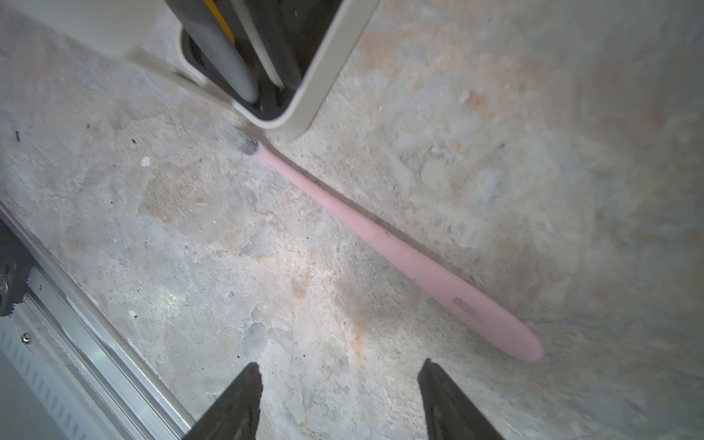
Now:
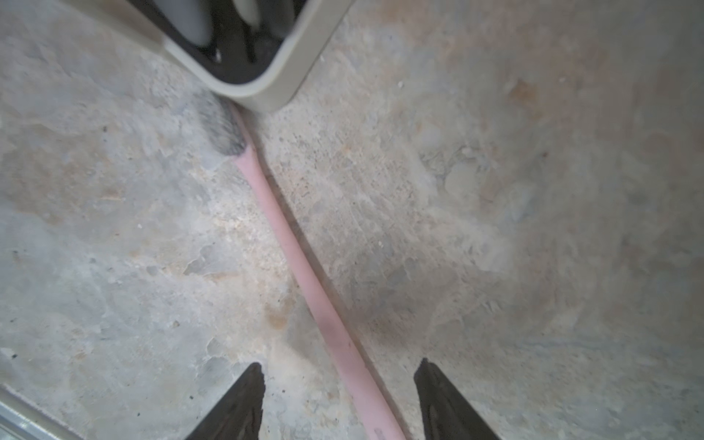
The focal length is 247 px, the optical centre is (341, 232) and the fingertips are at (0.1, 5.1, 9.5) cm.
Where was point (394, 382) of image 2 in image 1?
[395, 353]
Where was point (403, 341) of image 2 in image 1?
[399, 313]
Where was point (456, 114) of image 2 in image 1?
[424, 123]
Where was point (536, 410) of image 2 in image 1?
[541, 395]
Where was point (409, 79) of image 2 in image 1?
[386, 103]
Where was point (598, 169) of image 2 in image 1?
[556, 152]
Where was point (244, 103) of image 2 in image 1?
[278, 134]
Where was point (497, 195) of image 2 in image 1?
[466, 181]
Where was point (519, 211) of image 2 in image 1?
[487, 194]
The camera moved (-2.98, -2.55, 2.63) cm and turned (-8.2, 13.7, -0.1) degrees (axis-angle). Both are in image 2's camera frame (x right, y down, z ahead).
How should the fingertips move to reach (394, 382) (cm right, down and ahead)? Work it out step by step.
Same point in image 1: (395, 353)
Lens distortion: small
Without the rotation = (395, 353) rotated by (8.2, -13.7, 0.1) degrees = (334, 310)
Parallax in y = 310 - 382 = -72 px
Pixels from centre = 310 - 232 = 78 px
Depth = (focal length * move down - pixels from centre * move ahead) / parallax = (247 * (-2.55) - 78 * 2.63) / (-72) = (-629.85 - 205.14) / (-72) = -834.99 / (-72) = 11.6 cm
Right of the camera ~ 2.5 cm
Down from the camera ~ 6.5 cm
From the fingertips = (right, down, depth) - fingertips = (2.5, 6.5, 11.6) - (0.1, 5.1, 9.5) = (2.4, 1.4, 2.1) cm
Between the fingers? no
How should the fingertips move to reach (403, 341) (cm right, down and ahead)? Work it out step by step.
Same point in image 1: (399, 313)
Lens distortion: small
Without the rotation = (399, 313) rotated by (8.2, -13.7, 0.1) degrees = (338, 274)
Parallax in y = 274 - 341 = -67 px
Pixels from centre = 274 - 232 = 42 px
Depth = (focal length * move down - pixels from centre * move ahead) / parallax = (247 * (-2.55) - 42 * 2.63) / (-67) = (-629.85 - 110.46) / (-67) = -740.31 / (-67) = 11.0 cm
Right of the camera ~ 2.8 cm
Down from the camera ~ 4.5 cm
From the fingertips = (right, down, depth) - fingertips = (2.8, 4.5, 11.0) - (0.1, 5.1, 9.5) = (2.7, -0.6, 1.5) cm
Between the fingers? no
